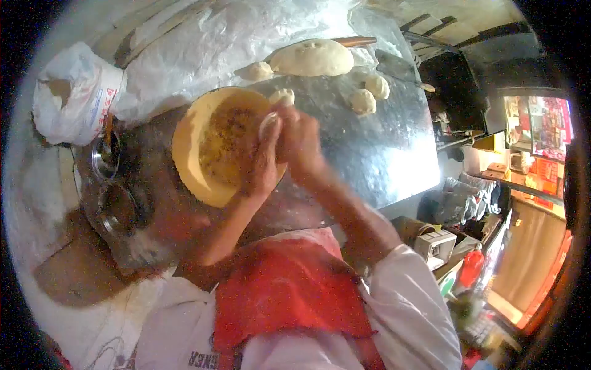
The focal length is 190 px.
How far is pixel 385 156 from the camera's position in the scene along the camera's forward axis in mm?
554

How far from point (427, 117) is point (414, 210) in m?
1.056

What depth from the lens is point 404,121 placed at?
53.6 centimetres

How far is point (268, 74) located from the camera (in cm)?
44.0

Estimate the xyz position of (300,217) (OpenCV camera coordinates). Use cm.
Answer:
(2.8, 8.4, 53.2)

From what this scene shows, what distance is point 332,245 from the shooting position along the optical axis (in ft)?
1.665

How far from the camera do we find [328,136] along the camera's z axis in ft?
1.731

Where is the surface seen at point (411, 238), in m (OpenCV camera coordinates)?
(0.820, 0.344, 1.065)

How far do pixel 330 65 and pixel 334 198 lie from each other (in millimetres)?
381

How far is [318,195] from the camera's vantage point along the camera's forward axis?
0.282 meters

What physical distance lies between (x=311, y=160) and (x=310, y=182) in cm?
3.3

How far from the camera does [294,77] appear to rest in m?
0.479

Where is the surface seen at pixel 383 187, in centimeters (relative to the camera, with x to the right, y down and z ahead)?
(30.1, -0.2, 56.2)

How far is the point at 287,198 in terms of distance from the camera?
1.695ft

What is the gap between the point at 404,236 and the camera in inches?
42.87
